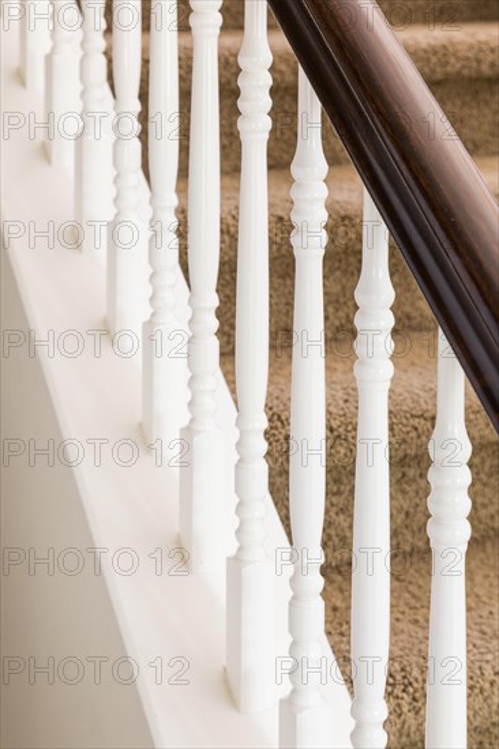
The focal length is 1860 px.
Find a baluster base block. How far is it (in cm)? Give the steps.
Location: (251, 633)
Opposite edges: (248, 561), (252, 711)
Size in pixels = sqrt((252 - 248)^2 + (711 - 561)^2) = 150 px
Actual size: about 13.0 cm
Distance from the camera = focal length * actual size / size in pixels = 1860 * 13.0 / 150 = 161.2 cm
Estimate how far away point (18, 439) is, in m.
1.932
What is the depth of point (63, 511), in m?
1.800
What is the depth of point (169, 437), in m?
1.745
